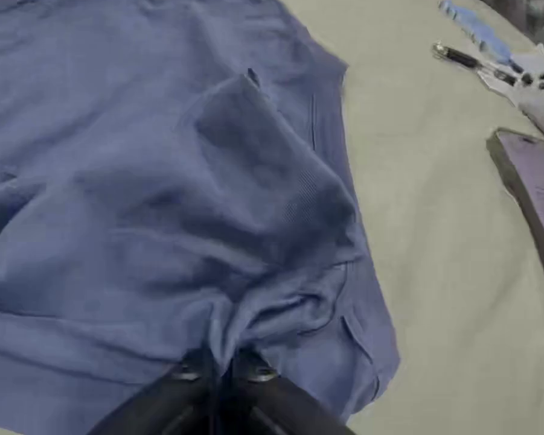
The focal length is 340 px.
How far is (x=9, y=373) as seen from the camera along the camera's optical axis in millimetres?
96

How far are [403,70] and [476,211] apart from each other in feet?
0.482

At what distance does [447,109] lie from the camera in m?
0.246

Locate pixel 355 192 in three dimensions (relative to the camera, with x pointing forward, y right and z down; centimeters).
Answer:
(17.8, 4.4, -1.3)

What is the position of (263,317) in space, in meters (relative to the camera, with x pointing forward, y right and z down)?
(0.128, -0.003, 0.038)

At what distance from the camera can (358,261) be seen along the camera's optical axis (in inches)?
5.91

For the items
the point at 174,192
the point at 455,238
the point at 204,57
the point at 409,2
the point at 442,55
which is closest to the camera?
the point at 174,192

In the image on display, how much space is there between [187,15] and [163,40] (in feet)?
0.150

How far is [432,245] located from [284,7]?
0.256 m

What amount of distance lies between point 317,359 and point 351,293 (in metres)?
0.032

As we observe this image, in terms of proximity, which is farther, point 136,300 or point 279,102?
point 279,102

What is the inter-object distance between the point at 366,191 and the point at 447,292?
0.067 meters

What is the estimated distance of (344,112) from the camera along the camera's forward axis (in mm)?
217

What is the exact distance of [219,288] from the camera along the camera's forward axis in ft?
0.435

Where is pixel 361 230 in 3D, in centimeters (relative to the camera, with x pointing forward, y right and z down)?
(15.8, 4.2, 0.6)

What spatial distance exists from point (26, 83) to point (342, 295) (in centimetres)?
24.5

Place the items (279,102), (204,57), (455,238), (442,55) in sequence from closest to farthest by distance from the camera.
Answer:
(455,238) < (279,102) < (204,57) < (442,55)

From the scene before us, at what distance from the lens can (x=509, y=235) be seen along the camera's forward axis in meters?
0.180

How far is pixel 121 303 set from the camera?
12.2 cm

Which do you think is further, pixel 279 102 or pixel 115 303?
pixel 279 102

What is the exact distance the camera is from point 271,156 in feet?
0.517

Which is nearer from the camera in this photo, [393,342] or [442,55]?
[393,342]

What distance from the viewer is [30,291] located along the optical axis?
0.112 m
